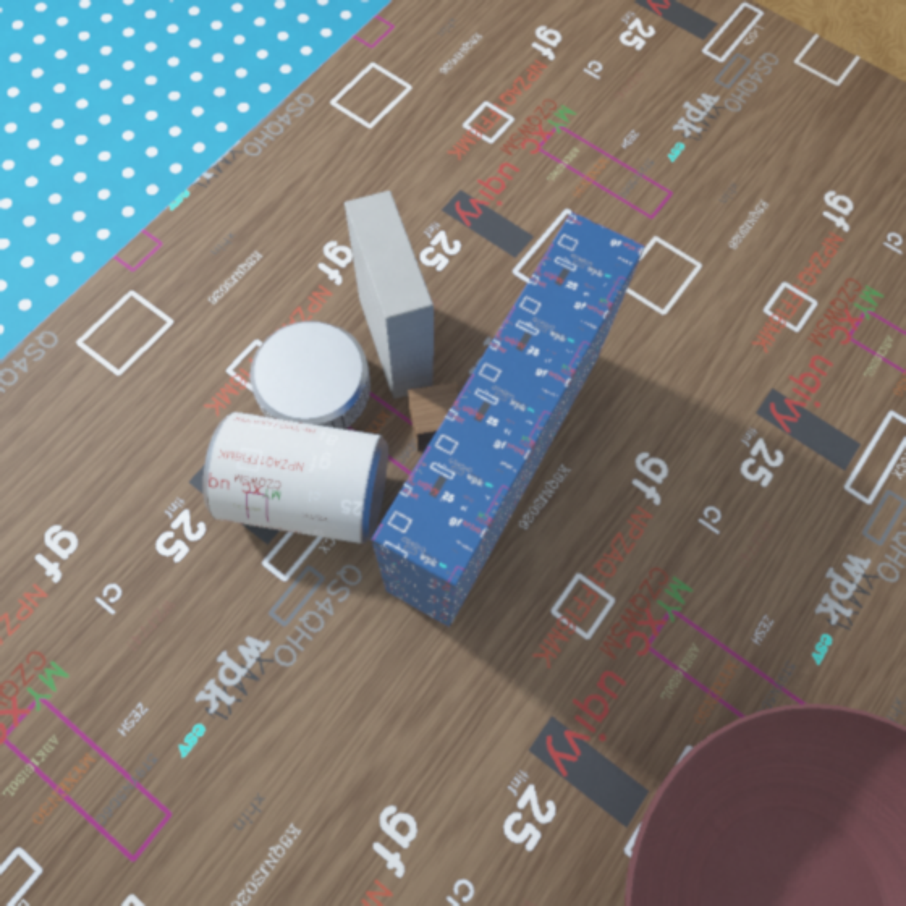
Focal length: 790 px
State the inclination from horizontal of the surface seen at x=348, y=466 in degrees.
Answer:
2
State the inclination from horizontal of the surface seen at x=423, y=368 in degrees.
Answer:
90
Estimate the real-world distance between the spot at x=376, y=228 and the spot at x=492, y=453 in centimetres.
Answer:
18.1
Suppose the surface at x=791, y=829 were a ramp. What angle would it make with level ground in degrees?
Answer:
0
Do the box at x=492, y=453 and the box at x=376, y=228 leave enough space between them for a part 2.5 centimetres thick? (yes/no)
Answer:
yes
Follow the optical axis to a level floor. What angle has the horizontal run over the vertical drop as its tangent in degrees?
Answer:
20
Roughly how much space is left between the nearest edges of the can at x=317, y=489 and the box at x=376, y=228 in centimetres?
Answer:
4.8
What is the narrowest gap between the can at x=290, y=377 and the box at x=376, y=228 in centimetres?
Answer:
1.2
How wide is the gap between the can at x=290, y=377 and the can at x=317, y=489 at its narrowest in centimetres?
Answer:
0.4
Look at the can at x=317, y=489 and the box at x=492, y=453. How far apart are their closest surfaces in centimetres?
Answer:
2.3
